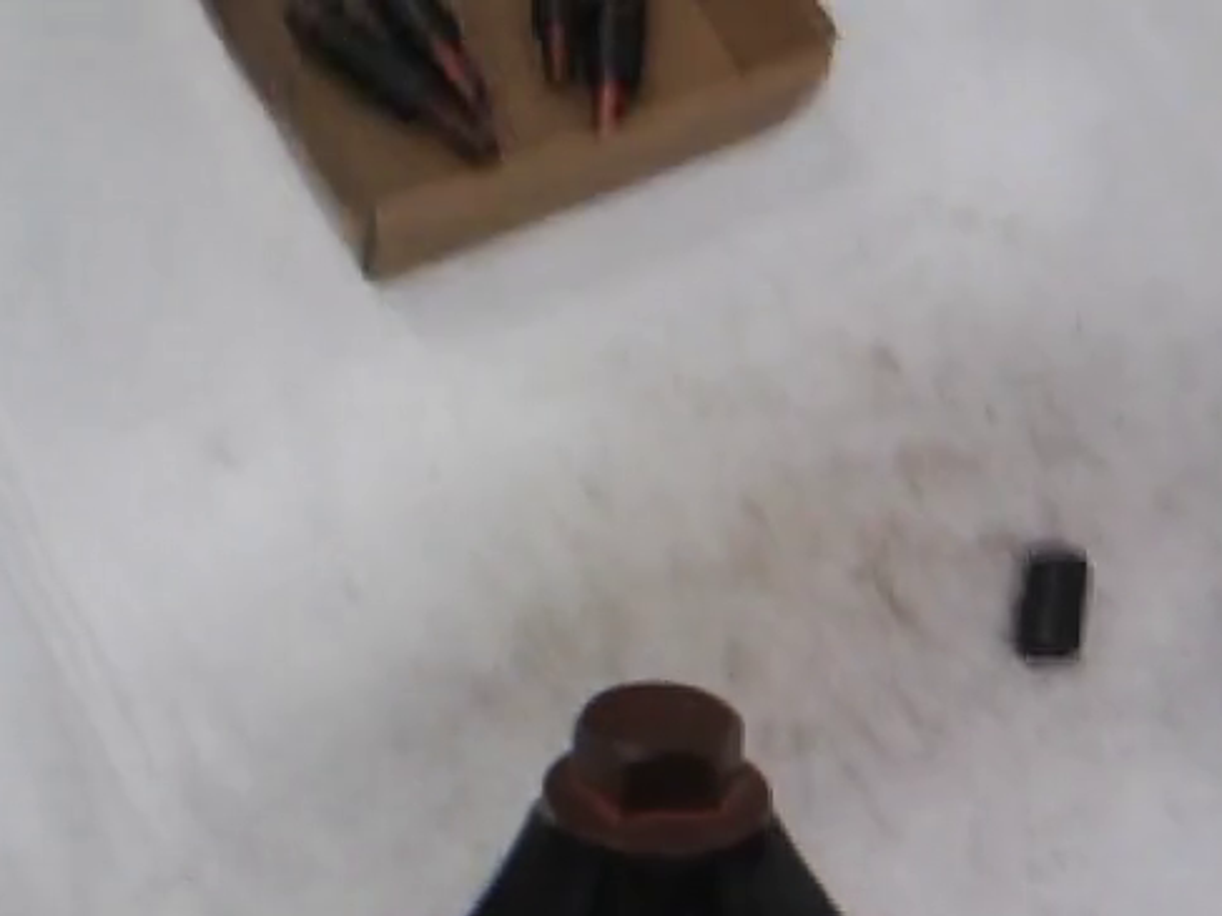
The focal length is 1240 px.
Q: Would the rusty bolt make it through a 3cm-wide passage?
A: yes
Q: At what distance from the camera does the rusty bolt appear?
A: 9.9cm
